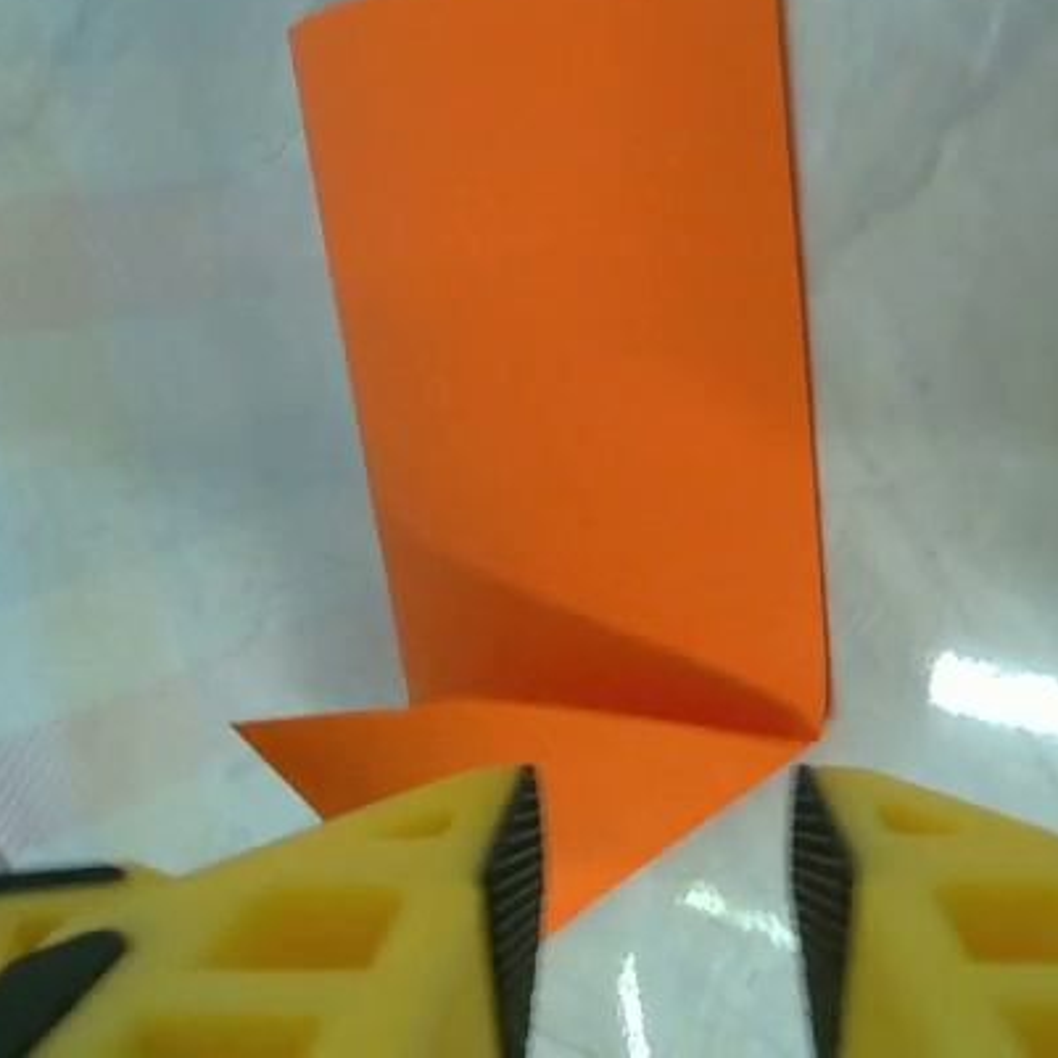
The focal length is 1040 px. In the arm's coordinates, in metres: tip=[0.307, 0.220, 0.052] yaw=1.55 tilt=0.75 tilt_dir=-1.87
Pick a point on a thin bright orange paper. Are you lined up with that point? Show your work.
Thin bright orange paper: pixel (547, 135)
Going straight down, the gripper lands at: (905, 647)
Error right in the picture ≈ -0.058 m
Error up in the picture ≈ 0.060 m
Picture right, in the arm's axes = (cos(yaw), sin(yaw)) = (cos(1.55), sin(1.55)) = (0.021, 1.000)
Picture up, in the arm's axes = (-sin(yaw), cos(yaw)) = (-1.000, 0.021)
Move = error right × picture right + error up × picture up = -0.058 × (0.021, 1.000) + 0.060 × (-1.000, 0.021) = (-0.061, -0.057) m
Target = tip + move = (0.307, 0.220) + (-0.061, -0.057) = (0.246, 0.163) m
Distance to move = √((-0.061)² + (-0.057)²) = 0.083 m
Lined up (within 0.02 m)? 0.083 ≥ 0.02, so no
